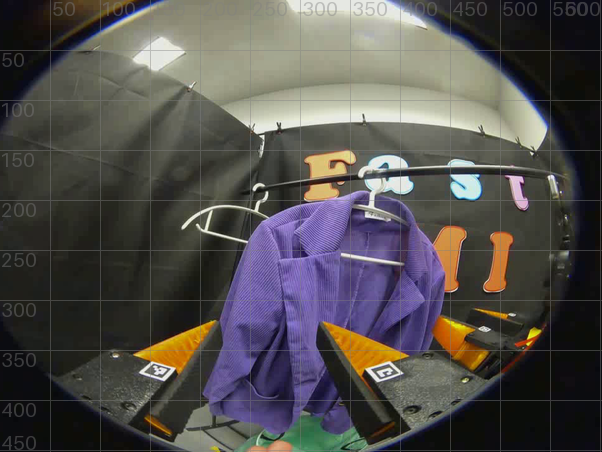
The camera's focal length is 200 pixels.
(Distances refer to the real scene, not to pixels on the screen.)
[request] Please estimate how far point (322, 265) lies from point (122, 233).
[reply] 66.2cm
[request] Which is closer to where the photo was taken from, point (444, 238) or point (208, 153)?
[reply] Point (444, 238)
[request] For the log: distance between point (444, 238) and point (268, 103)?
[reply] 245.1cm
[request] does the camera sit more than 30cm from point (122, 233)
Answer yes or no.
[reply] Yes
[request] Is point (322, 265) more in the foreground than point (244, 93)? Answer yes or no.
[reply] Yes
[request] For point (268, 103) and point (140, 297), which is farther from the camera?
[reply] Point (268, 103)
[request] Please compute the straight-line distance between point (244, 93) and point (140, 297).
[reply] 283.6cm
